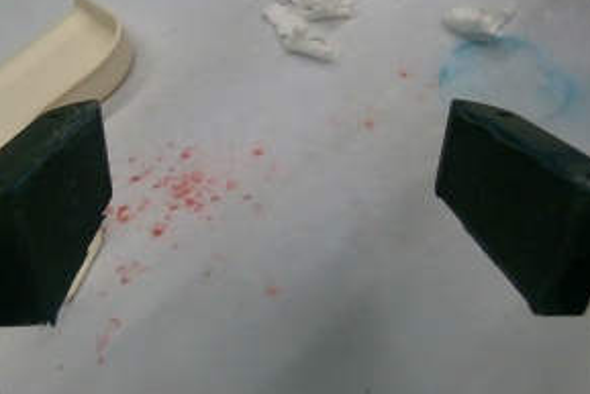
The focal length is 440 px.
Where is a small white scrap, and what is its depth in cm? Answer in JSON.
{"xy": [478, 23], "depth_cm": 18.1}
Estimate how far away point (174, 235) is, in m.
0.170
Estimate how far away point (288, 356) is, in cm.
13.3
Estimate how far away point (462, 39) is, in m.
0.188
